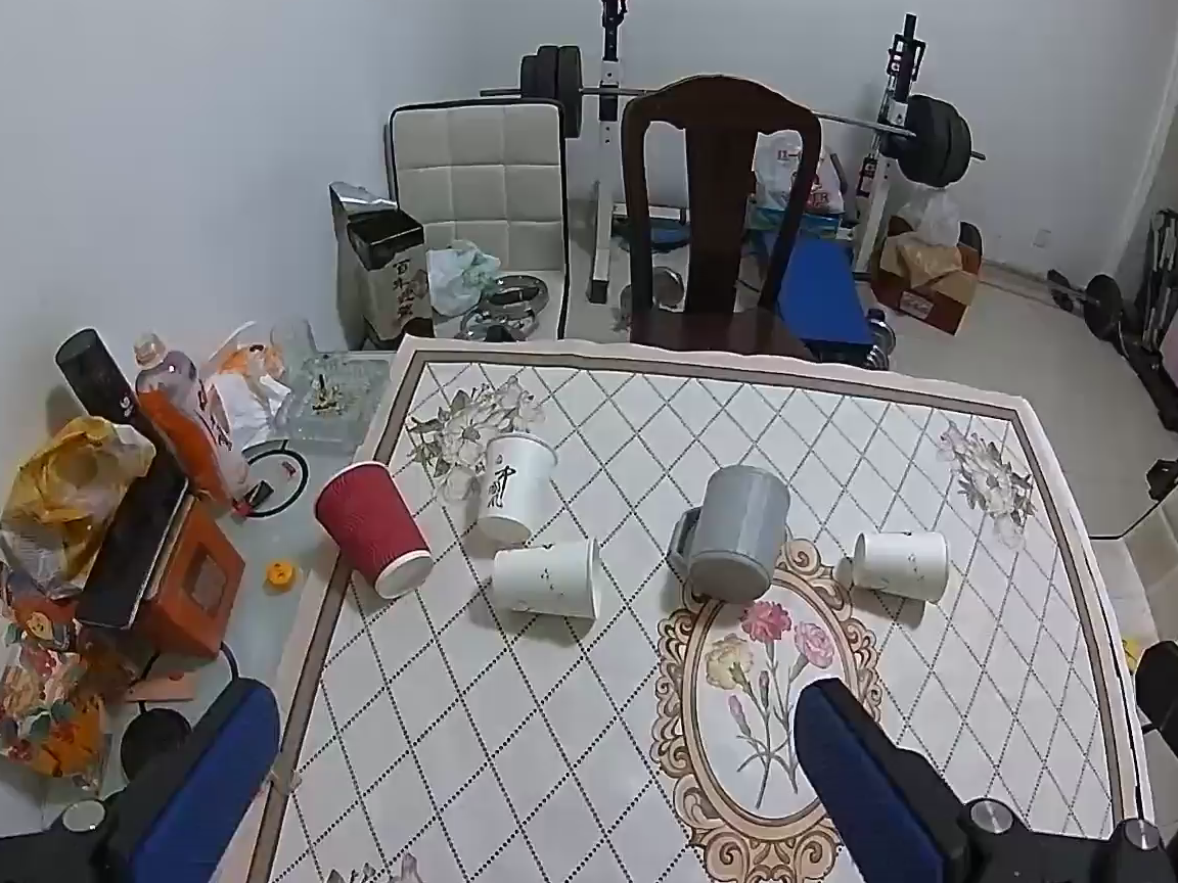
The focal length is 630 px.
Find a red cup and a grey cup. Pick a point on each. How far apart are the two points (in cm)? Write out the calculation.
Red cup: at (360, 509), depth ~ 57.2 cm
Grey cup: at (729, 541), depth ~ 53.0 cm
Difference across the image ~ 33.4 cm
Depth difference = 57.2 - 53.0 = 4.2 cm
Straight-line distance = sqrt(difference across the image**2 + depth difference**2) = sqrt(33.4**2 + 4.2**2) = 33.7 cm
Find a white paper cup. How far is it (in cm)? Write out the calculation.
Position in the image: (518, 467)
Edges: (481, 485), (553, 493)
Size in the image = sqrt((553 - 481)**2 + (493 - 485)**2) = 72 px
True size ~ 7.2 cm
Distance = focal length * true size / size in the image = 630 * 7.2 / 72 = 63.0 cm
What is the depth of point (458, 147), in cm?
129.7
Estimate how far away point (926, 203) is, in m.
1.749
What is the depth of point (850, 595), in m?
0.571
